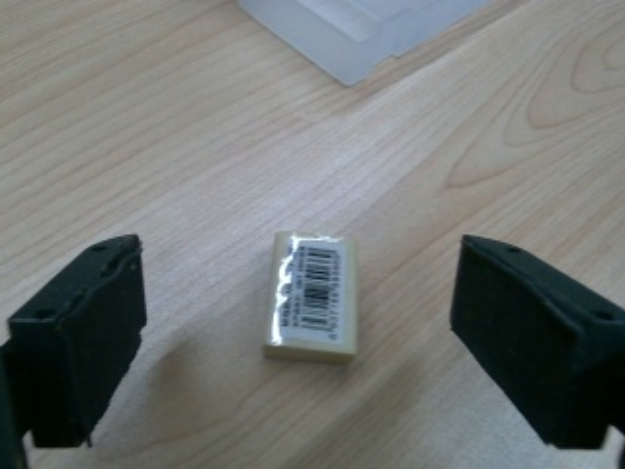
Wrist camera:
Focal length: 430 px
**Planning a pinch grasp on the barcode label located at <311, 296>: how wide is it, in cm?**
That'd be about 1.6 centimeters.

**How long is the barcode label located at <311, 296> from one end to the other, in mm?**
Probably 28 millimeters.

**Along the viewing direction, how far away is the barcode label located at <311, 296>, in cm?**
The camera is 11.1 centimeters from the barcode label located at <311, 296>.

